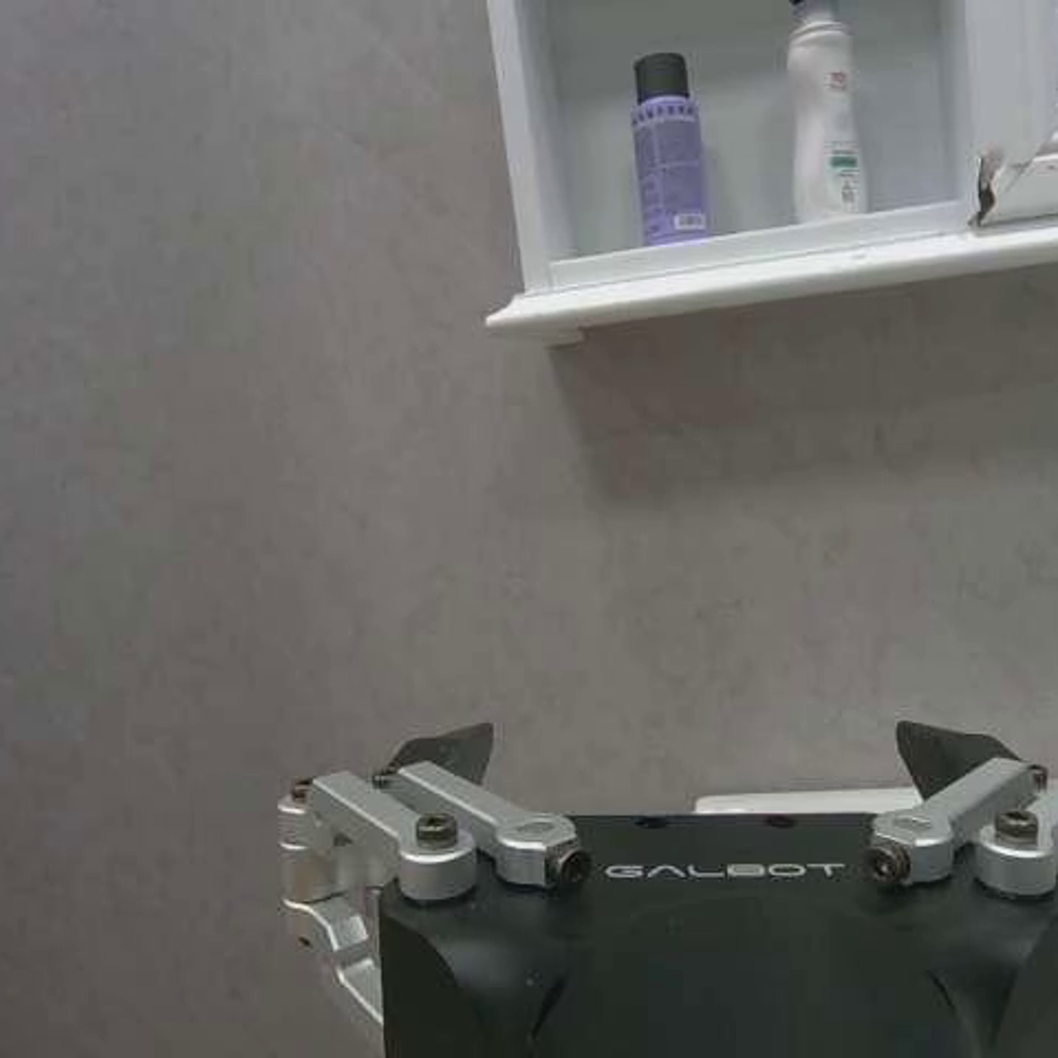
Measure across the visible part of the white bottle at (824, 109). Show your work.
Physical size ≈ 3.8 cm
Edge pixels: (793, 111), (853, 109)
Size in the image = sqrt((853 - 793)^2 + (111 - 109)^2) = 60 px
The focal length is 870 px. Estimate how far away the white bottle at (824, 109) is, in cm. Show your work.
Distance = focal length * physical size / size in the image = 870 * 3.8 / 60 = 55.1 cm
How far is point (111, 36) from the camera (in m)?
0.634
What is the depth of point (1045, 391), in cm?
58.4
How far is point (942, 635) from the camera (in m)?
0.631
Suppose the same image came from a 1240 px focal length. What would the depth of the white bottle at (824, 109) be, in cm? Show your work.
Distance = focal length * physical size / size in the image = 1240 * 3.8 / 60 = 78.5 cm
